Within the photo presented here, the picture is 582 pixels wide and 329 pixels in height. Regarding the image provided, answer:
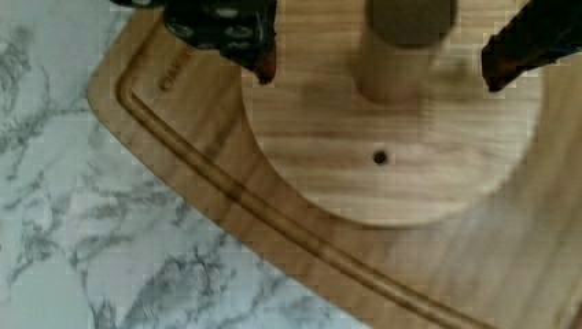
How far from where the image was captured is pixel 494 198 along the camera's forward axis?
0.215 metres

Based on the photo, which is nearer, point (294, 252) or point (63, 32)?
point (294, 252)

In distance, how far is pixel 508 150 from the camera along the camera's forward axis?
0.194 m

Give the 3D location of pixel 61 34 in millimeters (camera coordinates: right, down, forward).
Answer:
(-149, -79, 267)

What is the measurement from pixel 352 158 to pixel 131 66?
13.7cm

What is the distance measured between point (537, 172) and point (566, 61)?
0.206ft

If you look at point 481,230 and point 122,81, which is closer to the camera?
point 481,230

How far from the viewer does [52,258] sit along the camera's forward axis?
24.7 centimetres

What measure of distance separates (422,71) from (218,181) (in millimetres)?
119

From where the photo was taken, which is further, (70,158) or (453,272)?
(70,158)

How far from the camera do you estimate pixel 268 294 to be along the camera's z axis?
0.233 meters

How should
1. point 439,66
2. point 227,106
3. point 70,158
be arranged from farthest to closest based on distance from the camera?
point 70,158 > point 227,106 > point 439,66

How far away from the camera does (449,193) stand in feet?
0.637

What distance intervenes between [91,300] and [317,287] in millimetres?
131

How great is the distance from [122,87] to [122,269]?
10.4 centimetres

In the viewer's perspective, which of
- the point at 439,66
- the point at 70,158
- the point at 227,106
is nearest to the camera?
the point at 439,66

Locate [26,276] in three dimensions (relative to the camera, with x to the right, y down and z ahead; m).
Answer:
(-0.158, 0.068, 0.247)

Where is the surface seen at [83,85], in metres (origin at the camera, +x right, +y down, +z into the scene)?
(-0.132, -0.046, 0.261)

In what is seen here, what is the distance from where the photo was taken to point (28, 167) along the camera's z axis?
25.6 centimetres

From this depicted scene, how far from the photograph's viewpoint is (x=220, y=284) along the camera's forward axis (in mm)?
236

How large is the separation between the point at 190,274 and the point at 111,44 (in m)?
0.149

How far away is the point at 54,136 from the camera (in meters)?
0.258

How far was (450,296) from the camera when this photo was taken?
0.210 m
